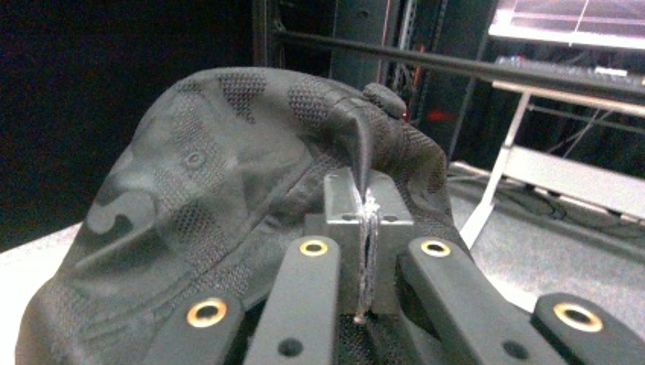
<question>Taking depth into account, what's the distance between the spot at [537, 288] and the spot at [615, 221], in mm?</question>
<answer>They're about 837 mm apart.</answer>
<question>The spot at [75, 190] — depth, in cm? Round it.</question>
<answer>Close to 109 cm.</answer>
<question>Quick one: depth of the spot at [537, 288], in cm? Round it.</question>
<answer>The camera is 130 cm from the spot at [537, 288].</answer>
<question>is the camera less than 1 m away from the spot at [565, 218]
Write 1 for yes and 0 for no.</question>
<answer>0</answer>
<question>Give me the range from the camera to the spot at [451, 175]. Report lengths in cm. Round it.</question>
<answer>202 cm or so.</answer>
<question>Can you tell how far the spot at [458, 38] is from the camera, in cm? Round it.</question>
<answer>Estimated at 174 cm.</answer>
